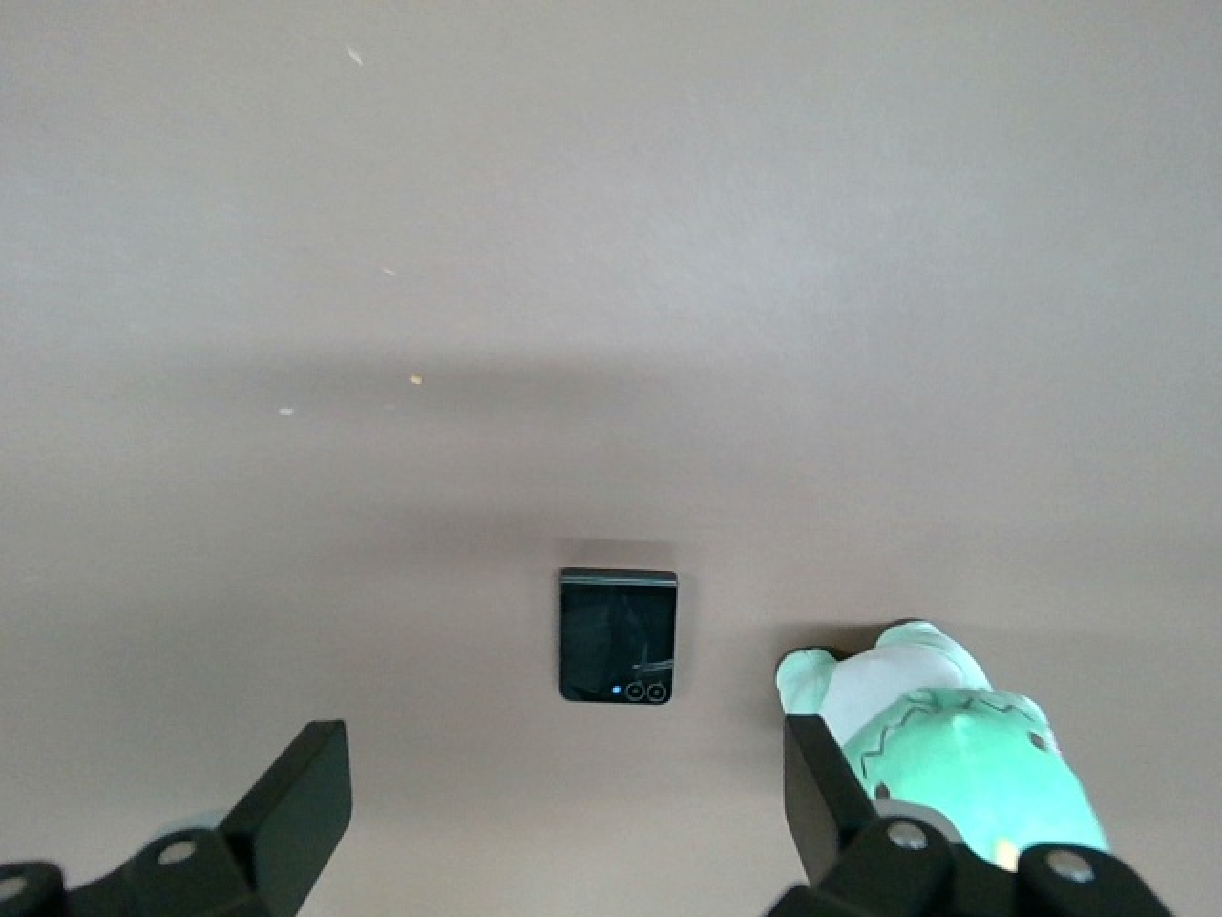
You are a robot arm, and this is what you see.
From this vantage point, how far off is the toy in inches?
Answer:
11.6
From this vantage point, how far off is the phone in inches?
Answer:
17.6
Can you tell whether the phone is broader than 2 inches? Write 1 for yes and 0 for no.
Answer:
1
